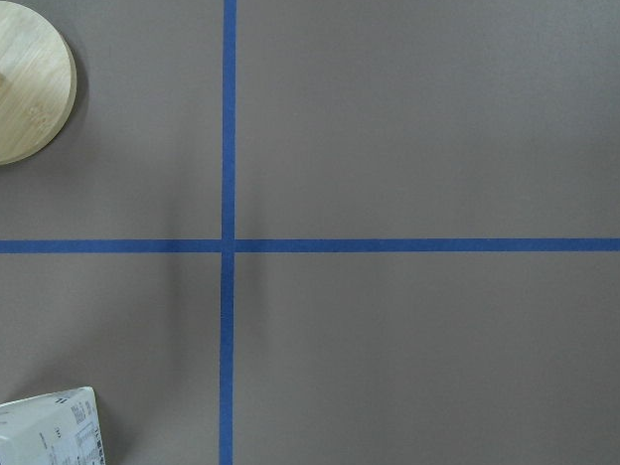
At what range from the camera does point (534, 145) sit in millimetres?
361

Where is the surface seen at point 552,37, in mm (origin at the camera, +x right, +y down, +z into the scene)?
(193, -155, 367)

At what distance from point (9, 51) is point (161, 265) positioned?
7.81 inches

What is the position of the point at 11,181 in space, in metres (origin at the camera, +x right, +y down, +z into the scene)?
(-0.229, -0.039, 0.353)

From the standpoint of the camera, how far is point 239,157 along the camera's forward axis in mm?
357

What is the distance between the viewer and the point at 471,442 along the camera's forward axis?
0.34 meters

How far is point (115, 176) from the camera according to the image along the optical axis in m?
0.35

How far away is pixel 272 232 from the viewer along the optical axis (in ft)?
1.16

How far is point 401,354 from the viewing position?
349 mm

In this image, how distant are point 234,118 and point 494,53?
8.29 inches

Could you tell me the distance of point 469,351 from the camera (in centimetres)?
35.0

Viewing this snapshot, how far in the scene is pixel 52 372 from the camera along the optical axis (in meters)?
0.34

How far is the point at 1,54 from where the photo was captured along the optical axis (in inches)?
13.65

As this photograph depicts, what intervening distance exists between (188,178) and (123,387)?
16.5 cm

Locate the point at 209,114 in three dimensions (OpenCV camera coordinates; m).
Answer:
(-0.078, -0.091, 0.358)

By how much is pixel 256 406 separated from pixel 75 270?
17.1 centimetres

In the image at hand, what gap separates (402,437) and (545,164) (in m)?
0.24

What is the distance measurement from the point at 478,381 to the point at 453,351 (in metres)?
0.03
